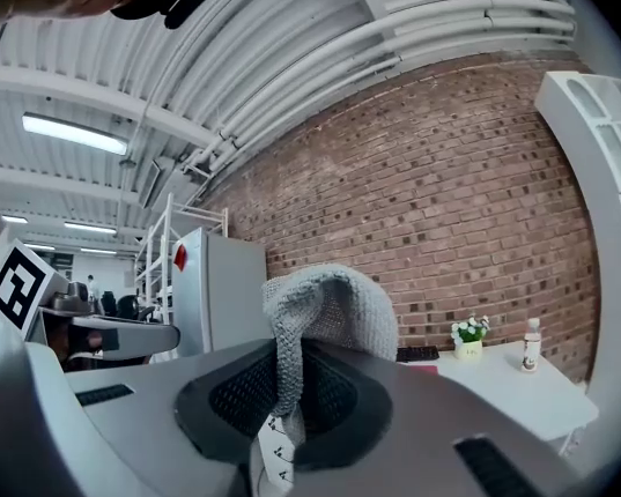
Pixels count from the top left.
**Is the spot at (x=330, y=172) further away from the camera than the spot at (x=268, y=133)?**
No.

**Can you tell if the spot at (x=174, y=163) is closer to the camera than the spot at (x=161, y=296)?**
No.

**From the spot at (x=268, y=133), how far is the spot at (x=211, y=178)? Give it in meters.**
0.96

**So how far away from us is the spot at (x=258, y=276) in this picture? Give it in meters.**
1.21

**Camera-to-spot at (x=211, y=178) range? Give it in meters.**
1.82

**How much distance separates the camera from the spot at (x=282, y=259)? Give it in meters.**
1.31

